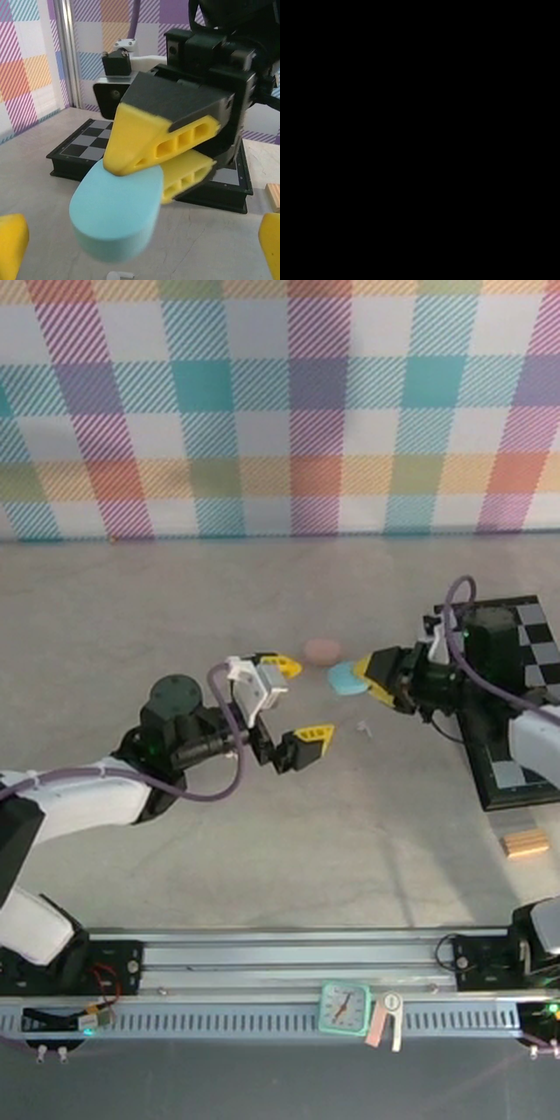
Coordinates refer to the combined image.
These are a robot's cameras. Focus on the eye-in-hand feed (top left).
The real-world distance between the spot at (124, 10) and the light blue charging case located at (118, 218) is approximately 66.1 cm.
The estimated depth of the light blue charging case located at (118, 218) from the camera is 10.2 cm.
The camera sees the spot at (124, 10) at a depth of 63.1 cm.
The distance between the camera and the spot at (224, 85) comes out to 13.2 cm.
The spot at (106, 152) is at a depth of 12.4 cm.
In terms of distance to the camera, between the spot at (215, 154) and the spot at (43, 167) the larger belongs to the spot at (43, 167).
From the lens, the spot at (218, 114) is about 12.3 cm away.
